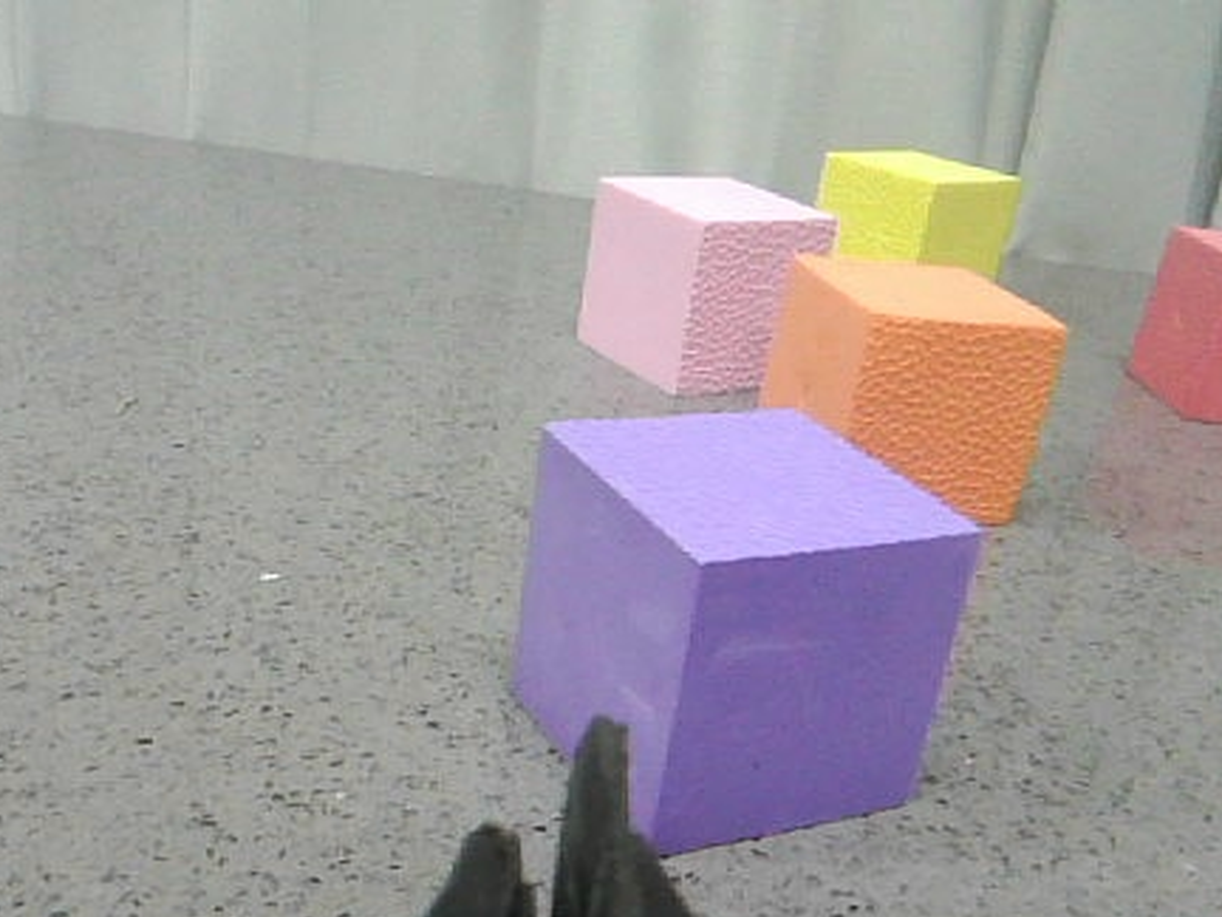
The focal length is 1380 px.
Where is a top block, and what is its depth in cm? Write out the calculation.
Position in the image: (912, 205)
Opposite edges: (818, 193), (1011, 222)
Size in pixels = √((1011 − 818)² + (222 − 193)²) = 195 px
True size ≈ 8.5 cm
Depth = focal length × true size ÷ size in pixels = 1380 × 8.5 ÷ 195 = 60.2 cm
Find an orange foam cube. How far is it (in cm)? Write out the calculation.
Position in the image: (923, 360)
Opposite edges: (787, 295), (1039, 430)
Size in pixels = √((1039 − 787)² + (430 − 295)²) = 286 px
True size ≈ 8.2 cm
Depth = focal length × true size ÷ size in pixels = 1380 × 8.2 ÷ 286 = 39.6 cm
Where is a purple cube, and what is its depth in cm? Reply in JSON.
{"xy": [748, 592], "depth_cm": 22.5}
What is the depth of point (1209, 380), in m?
0.519
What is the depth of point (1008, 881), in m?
0.252
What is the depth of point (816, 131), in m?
0.740
